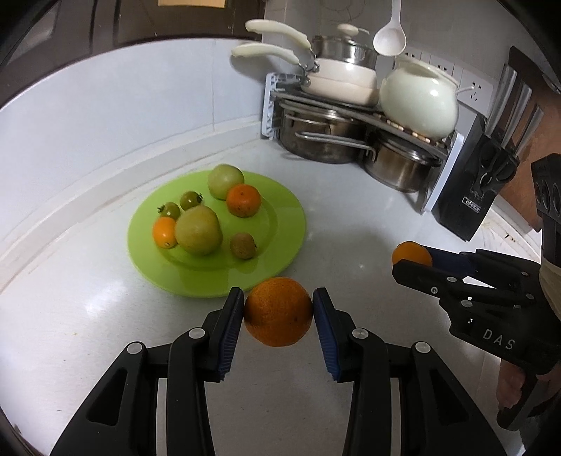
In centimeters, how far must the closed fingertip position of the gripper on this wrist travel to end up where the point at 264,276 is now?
6.9

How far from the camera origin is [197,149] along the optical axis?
373 millimetres

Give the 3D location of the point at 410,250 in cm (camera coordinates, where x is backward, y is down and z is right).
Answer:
(-14.1, 1.0, 10.0)

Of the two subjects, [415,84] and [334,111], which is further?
[334,111]

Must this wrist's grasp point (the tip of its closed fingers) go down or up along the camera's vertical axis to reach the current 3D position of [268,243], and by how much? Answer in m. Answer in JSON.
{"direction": "up", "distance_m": 0.029}

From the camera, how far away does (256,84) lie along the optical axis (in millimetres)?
392

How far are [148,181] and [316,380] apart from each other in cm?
38.4

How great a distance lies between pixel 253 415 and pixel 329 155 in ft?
1.422

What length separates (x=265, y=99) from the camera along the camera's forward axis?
15.81 inches

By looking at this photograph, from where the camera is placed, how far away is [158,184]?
12.76 inches

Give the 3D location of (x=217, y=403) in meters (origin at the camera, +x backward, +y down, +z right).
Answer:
(-0.127, 0.130, -0.048)

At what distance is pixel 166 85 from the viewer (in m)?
0.256

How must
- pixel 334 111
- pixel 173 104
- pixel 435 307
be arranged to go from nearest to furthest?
pixel 435 307 < pixel 173 104 < pixel 334 111

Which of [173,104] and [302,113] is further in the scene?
[302,113]

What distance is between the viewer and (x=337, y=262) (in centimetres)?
24.1

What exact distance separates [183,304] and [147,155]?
0.273 metres

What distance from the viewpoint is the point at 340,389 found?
14.2 centimetres

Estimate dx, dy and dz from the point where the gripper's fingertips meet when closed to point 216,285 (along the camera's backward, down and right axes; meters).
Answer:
(-0.058, 0.008, -0.056)

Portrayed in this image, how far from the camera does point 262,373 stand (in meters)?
0.150

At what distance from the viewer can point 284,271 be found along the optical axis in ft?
0.739

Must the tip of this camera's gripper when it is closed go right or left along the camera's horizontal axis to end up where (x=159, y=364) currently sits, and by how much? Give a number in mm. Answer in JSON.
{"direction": "left", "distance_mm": 44}

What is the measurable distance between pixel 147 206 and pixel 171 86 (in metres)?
0.215

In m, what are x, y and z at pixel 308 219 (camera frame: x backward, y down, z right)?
(-0.290, -0.025, 0.041)

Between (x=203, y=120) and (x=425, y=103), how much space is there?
399mm

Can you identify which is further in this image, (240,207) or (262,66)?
(262,66)

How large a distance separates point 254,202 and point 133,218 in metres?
0.160

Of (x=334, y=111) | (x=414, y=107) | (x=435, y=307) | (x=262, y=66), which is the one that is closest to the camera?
(x=435, y=307)
